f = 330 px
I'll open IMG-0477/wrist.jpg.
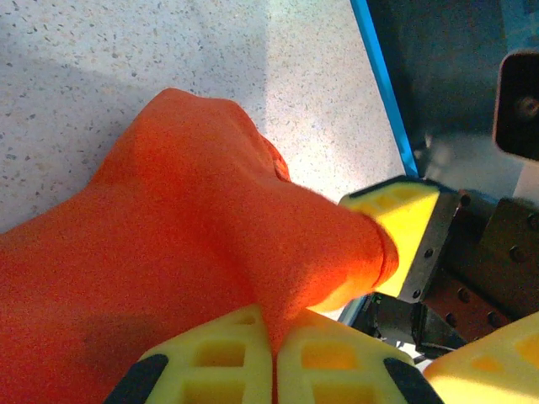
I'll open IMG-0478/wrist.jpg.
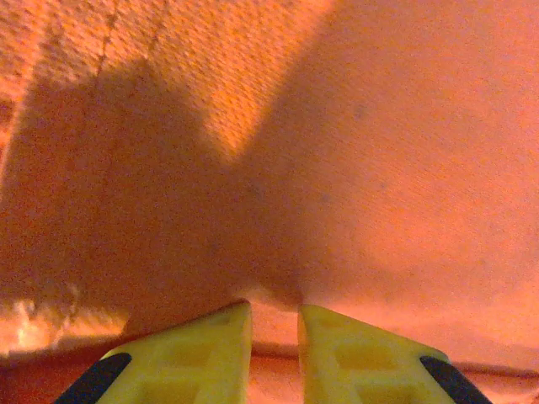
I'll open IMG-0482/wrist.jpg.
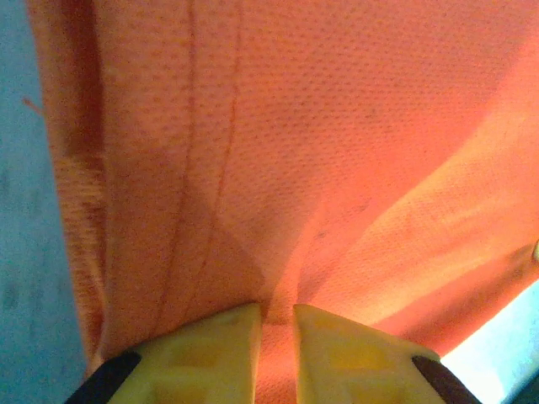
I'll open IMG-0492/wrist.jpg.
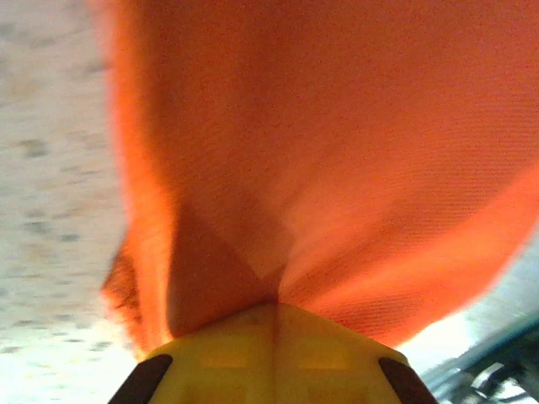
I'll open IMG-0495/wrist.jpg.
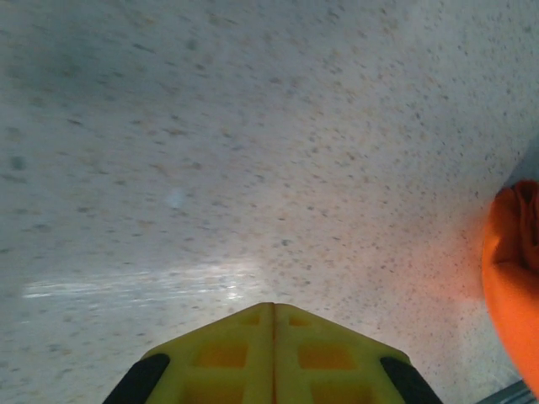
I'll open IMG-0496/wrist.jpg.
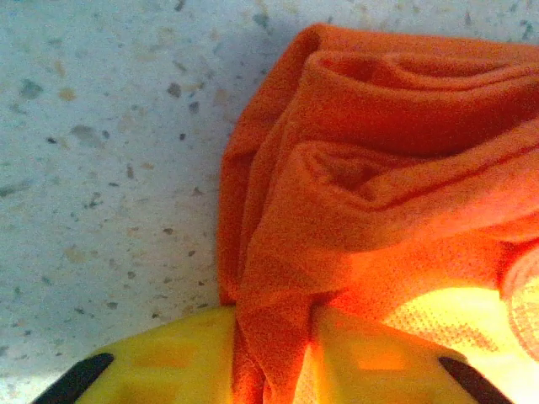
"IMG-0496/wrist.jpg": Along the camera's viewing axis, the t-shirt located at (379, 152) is 0.072 m out.
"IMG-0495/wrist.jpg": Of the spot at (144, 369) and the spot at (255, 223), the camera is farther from the spot at (255, 223).
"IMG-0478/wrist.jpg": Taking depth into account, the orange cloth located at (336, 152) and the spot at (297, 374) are 0.081 m apart.
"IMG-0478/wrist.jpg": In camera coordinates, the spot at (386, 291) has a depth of 0.120 m.
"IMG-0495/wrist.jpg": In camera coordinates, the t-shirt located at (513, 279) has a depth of 0.285 m.
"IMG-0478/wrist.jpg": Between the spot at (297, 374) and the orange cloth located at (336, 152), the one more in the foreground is the orange cloth located at (336, 152).
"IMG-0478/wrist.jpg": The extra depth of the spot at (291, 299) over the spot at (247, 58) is 0.036 m.
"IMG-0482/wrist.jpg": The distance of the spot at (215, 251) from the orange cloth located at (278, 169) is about 0.022 m.
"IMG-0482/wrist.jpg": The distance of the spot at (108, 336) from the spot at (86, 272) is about 0.014 m.
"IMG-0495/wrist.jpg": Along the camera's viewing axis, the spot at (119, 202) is 0.148 m out.
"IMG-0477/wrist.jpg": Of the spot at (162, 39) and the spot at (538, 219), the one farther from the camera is the spot at (162, 39).
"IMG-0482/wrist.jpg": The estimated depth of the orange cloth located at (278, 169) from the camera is 0.069 m.
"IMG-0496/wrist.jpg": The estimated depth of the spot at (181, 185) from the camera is 0.067 m.
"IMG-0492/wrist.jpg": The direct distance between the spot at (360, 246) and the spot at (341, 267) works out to 0.010 m.
